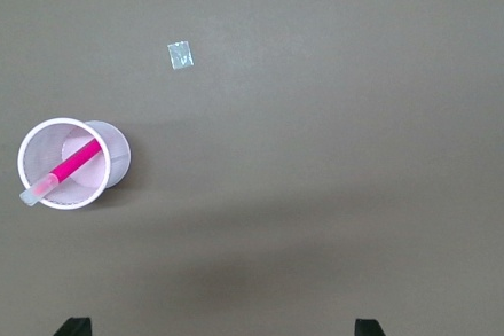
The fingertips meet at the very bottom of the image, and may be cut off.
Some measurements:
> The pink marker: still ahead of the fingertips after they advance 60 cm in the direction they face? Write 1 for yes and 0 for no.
0
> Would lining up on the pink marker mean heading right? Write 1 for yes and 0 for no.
0
